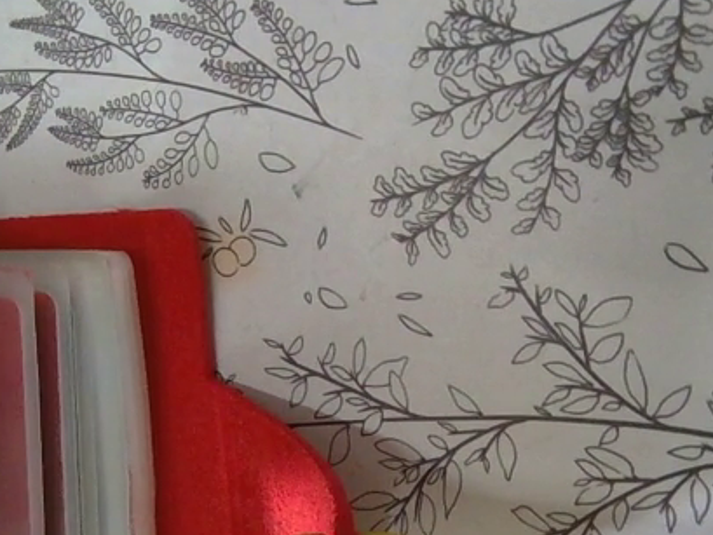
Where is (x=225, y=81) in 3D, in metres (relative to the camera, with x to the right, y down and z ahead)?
(-0.022, -0.030, 0.113)

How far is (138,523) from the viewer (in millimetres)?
112

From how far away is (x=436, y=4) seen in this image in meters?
0.10

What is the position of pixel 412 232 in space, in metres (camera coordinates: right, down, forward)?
(0.008, -0.005, 0.102)

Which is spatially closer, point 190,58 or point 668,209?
point 668,209

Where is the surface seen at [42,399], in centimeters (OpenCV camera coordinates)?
(-5.0, 2.1, 10.6)

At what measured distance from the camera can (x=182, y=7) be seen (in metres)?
0.12

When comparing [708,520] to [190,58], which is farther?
[190,58]

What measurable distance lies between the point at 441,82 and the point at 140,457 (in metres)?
0.08

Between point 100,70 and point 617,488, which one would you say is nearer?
point 617,488

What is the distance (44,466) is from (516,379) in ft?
0.25

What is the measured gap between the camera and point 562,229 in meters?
0.09

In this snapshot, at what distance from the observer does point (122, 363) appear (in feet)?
0.36

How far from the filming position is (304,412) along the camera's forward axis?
0.11 meters

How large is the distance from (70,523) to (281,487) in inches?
1.38

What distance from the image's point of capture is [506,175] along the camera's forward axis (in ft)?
0.32

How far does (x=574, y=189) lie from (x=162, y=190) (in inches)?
2.69

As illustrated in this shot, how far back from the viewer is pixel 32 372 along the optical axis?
10.4 centimetres

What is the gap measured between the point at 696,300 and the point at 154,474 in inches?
3.51

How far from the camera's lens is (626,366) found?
3.60 inches
